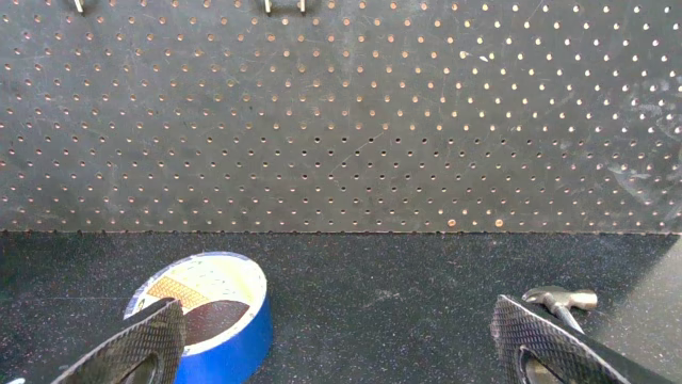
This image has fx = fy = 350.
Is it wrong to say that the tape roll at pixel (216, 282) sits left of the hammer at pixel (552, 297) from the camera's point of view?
no
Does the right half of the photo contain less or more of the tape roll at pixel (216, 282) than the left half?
less
